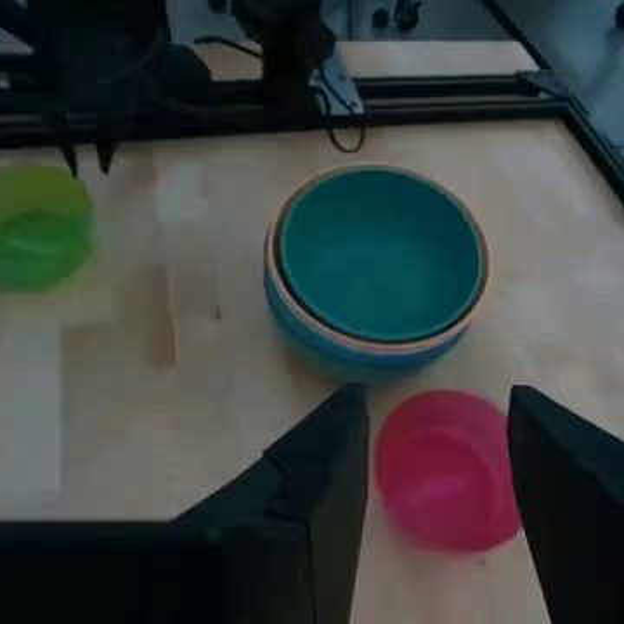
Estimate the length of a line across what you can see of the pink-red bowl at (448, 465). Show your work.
Actual size ≈ 11.9 cm
Edge pixels: (433, 390), (455, 552)
Apparent size = √((455 − 433)² + (552 − 390)²) = 163 px
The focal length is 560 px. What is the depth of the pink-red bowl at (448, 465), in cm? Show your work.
Distance from the camera = focal length × actual size ÷ apparent size = 560 × 11.9 ÷ 163 = 40.9 cm
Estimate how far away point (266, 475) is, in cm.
6.8
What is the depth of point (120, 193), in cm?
55.3
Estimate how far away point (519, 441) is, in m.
0.095
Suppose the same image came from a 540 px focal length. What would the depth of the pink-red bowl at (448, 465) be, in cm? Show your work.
Distance from the camera = focal length × actual size ÷ apparent size = 540 × 11.9 ÷ 163 = 39.4 cm
